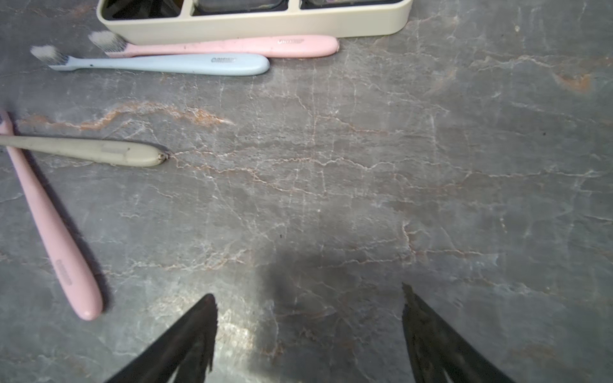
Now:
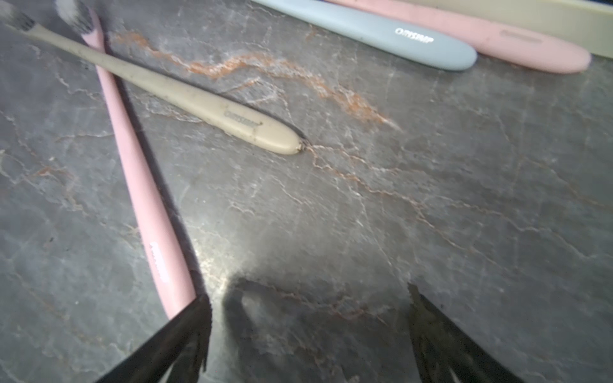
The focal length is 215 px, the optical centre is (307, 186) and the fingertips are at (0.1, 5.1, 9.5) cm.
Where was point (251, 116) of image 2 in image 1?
[122, 146]
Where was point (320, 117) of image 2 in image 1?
[177, 132]
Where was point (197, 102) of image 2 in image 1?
[80, 148]
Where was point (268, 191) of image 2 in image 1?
[146, 196]
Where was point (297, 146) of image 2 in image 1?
[158, 156]
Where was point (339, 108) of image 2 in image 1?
[189, 122]
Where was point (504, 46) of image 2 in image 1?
[283, 49]
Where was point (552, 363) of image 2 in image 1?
[361, 249]
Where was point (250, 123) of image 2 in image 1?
[120, 151]
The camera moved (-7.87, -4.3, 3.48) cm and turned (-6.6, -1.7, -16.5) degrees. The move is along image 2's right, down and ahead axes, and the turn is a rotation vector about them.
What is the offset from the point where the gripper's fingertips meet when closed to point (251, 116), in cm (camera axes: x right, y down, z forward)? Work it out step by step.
Same point in image 1: (122, 146)
Lens distortion: small
With the camera's turn undone = (122, 146) rotated by (6.6, 1.7, 16.5) degrees = (148, 70)
Shift in x = 148 - 251 = -103 px
Pixels from centre = 148 - 307 = -159 px
Depth = (focal length * move right - pixels from centre * move ahead) / shift = (215 * (-7.87) - (-159) * 3.48) / (-103) = (-1692.05 - (-553.32)) / (-103) = -1138.73 / (-103) = 11.1 cm
Right of the camera ≈ -2.9 cm
Down from the camera ≈ -3.4 cm
From the fingertips = (right, down, depth) - fingertips = (-2.9, -3.4, 11.1) - (0.1, 5.1, 9.5) = (-3.0, -8.5, 1.6) cm
Between the fingers? no
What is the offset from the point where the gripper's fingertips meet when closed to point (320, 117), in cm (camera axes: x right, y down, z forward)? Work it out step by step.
Same point in image 1: (177, 132)
Lens distortion: small
With the camera's turn undone = (177, 132) rotated by (6.6, 1.7, 16.5) degrees = (204, 71)
Shift in x = 204 - 320 = -116 px
Pixels from centre = 204 - 307 = -103 px
Depth = (focal length * move right - pixels from centre * move ahead) / shift = (215 * (-7.87) - (-103) * 3.48) / (-116) = (-1692.05 - (-358.44)) / (-116) = -1333.61 / (-116) = 11.5 cm
Right of the camera ≈ 0.7 cm
Down from the camera ≈ -3.4 cm
From the fingertips = (right, down, depth) - fingertips = (0.7, -3.4, 11.5) - (0.1, 5.1, 9.5) = (0.6, -8.5, 2.0) cm
Between the fingers? no
